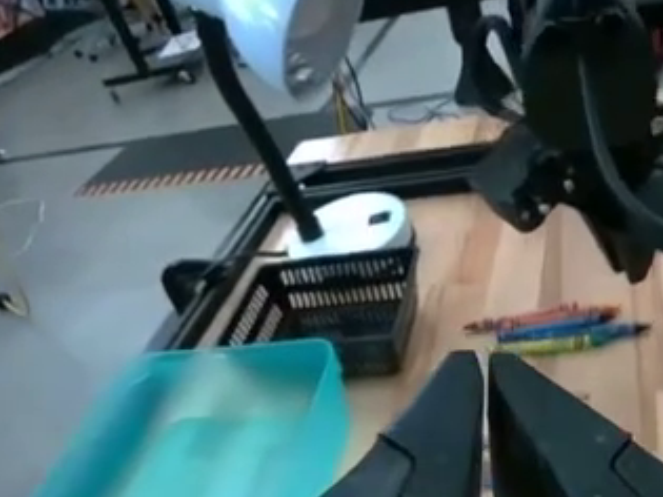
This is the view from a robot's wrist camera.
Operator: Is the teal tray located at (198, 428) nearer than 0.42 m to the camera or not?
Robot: no
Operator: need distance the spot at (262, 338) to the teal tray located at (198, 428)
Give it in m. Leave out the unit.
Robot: 0.09
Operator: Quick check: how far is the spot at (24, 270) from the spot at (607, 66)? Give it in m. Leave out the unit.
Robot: 3.10
